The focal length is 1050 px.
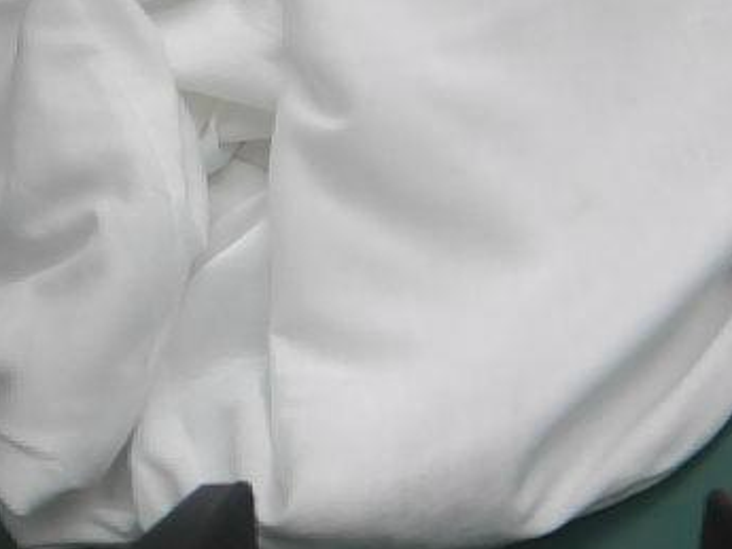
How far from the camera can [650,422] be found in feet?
0.737

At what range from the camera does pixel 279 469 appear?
20.6 centimetres

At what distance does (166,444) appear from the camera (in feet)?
0.688

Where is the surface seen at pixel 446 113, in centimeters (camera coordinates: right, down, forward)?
(1.9, -3.9, 25.1)

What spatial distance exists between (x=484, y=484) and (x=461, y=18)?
0.120 metres

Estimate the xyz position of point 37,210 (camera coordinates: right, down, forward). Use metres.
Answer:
(-0.075, -0.015, 0.252)

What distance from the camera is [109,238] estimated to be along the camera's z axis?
22.3 centimetres

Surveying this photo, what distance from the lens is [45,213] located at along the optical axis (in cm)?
25.1

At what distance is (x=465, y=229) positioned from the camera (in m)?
0.241

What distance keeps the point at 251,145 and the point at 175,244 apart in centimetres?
5.5

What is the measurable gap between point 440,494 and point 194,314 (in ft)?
0.200

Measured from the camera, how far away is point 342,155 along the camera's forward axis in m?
0.249

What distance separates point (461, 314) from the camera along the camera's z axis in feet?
0.756

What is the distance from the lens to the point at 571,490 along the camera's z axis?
216mm

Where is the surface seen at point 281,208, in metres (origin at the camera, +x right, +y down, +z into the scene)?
(-0.019, -0.015, 0.238)

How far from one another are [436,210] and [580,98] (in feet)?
0.163

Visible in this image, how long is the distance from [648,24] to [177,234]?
0.136 meters

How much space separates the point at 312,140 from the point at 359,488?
0.089 m
